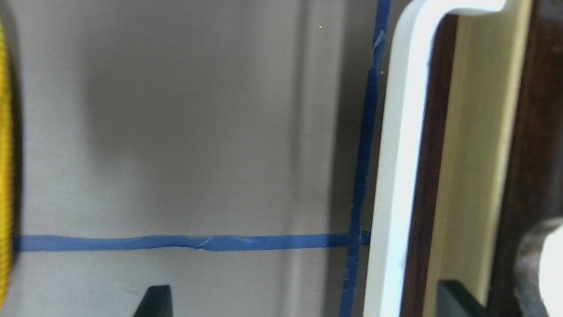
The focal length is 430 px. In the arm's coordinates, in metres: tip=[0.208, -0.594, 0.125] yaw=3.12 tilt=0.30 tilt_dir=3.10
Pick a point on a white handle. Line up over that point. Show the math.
White handle: at (423, 14)
Spot straight below the gripper: (228, 204)
Error right in the picture: about 0.032 m
Error up in the picture: about 0.097 m
Picture right, in the arm's axes = (cos(yaw), sin(yaw)) = (cos(3.12), sin(3.12)) = (-1.000, 0.022)
Picture up, in the arm's axes = (-sin(yaw), cos(yaw)) = (-0.022, -1.000)
Move = error right * picture right + error up * picture up = 0.032 * (-1.000, 0.022) + 0.097 * (-0.022, -1.000) = (-0.034, -0.096) m
Goal = tip + move = (0.208, -0.594) + (-0.034, -0.096) = (0.174, -0.690) m
Distance to move = sqrt((-0.034)^2 + (-0.096)^2) = 0.102 m
Lined up already (within 0.02 m)? 0.102 >= 0.02, so no
